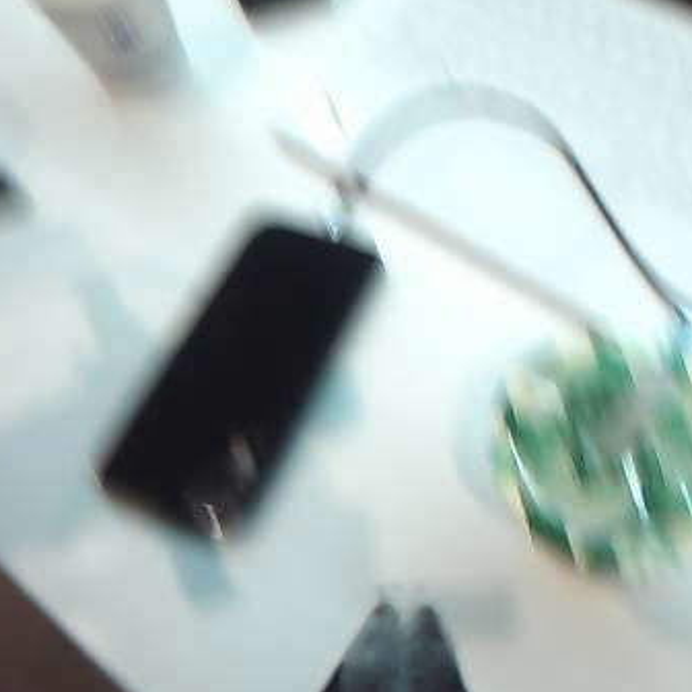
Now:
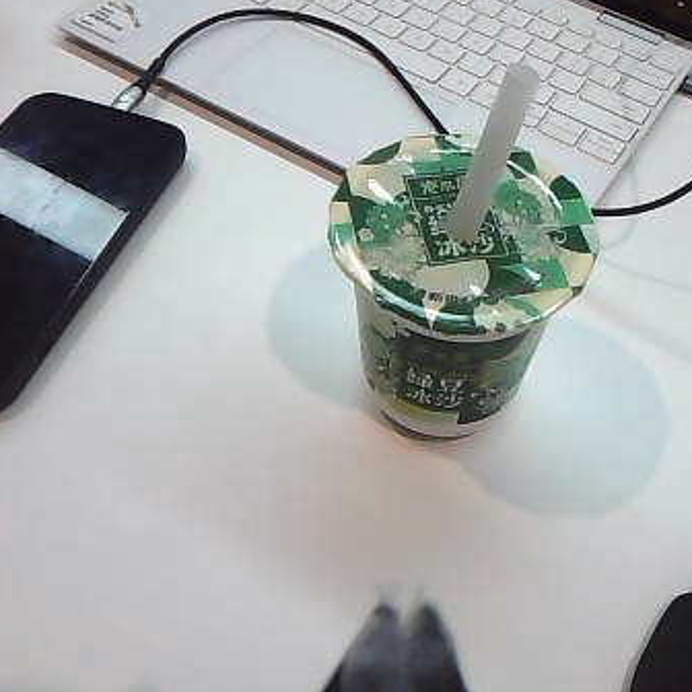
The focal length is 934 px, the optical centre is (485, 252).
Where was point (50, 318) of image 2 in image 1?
[279, 453]
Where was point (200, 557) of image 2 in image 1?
hidden
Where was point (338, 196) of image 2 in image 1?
[502, 421]
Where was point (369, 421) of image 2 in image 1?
[543, 558]
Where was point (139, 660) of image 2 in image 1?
out of view
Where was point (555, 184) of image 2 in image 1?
out of view
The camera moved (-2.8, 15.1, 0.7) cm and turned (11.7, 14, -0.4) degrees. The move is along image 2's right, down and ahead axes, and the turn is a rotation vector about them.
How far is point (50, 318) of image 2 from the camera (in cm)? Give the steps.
In image 1: (279, 453)
Lens distortion: small
Without the rotation = (279, 453) rotated by (-11.7, -14, 0.4) degrees = (-9, 694)
Disparity in y = 694 − 318 = 376 px
Pixels from centre = 694 − 252 = 442 px
Depth = (focal length × move down − pixels from centre × move ahead) / disparity = (934 × 15.1 − 442 × 0.7) / 376 = (14103.4 − 309.4) / 376 = 13794 / 376 = 36.7 cm
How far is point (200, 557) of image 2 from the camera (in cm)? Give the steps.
In image 1: hidden, so can't triangulate
Depth ≈ 32.2 cm
